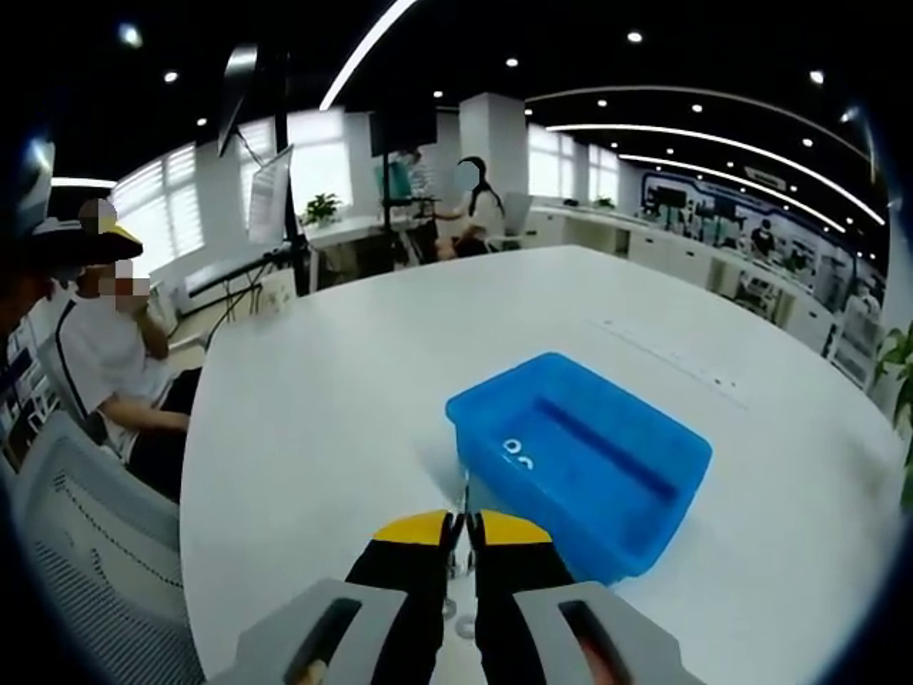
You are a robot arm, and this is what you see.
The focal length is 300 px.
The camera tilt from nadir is 61 degrees.
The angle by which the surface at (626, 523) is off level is 0 degrees.
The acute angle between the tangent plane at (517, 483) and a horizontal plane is 89 degrees.
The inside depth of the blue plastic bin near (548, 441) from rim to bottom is 2in.
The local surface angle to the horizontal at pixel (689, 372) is 0 degrees.
